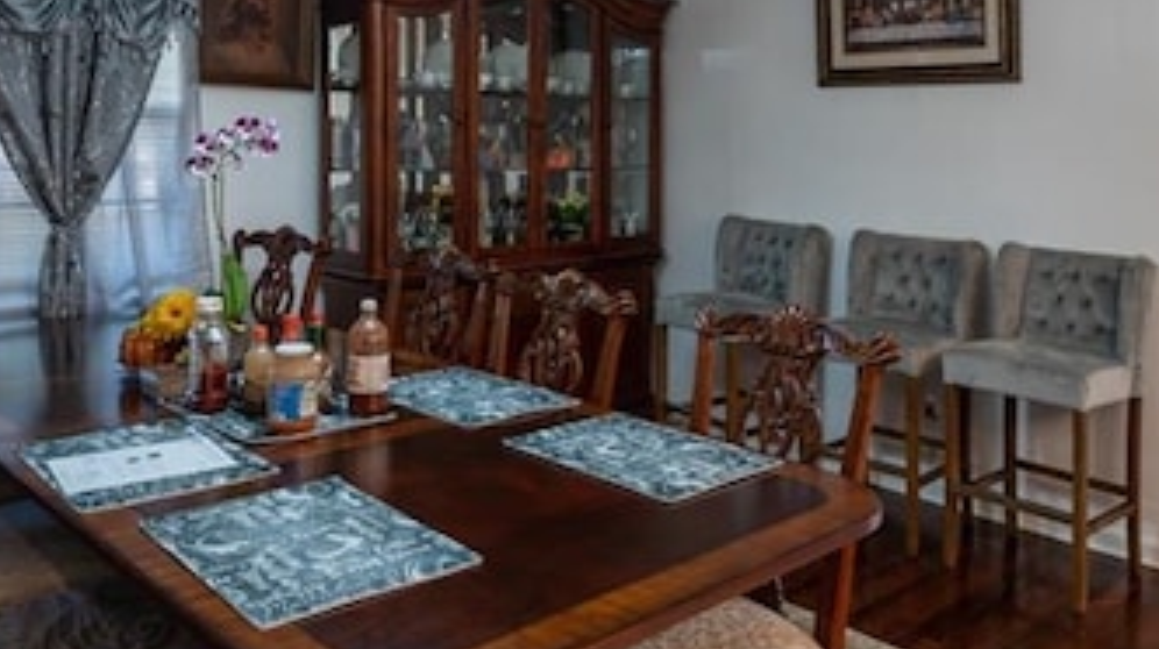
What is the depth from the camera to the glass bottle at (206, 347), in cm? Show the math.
Edge pixels: (208, 294), (208, 413)
Real span across the line of sight ≈ 25.6 cm
Span in pixels = 413 - 294 = 119 px
Focal length ≈ 1060 px
Distance = focal length · real span / span in pixels = 1060 · 25.6 / 119 = 228.0 cm
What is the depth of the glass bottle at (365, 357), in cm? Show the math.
Edge pixels: (367, 298), (367, 416)
Real span across the line of sight ≈ 25.0 cm
Span in pixels = 416 - 298 = 118 px
Distance = focal length · real span / span in pixels = 1060 · 25.0 / 118 = 224.6 cm
